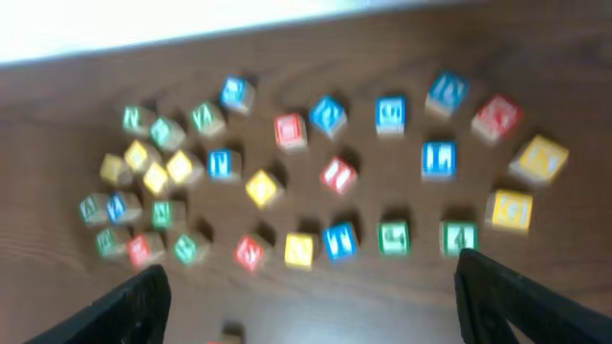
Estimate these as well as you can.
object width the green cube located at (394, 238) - 2.9 centimeters
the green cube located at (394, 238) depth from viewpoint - 31.4 centimeters
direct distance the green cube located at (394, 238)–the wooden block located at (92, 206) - 40.7 centimeters
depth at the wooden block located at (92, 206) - 43.3 centimeters
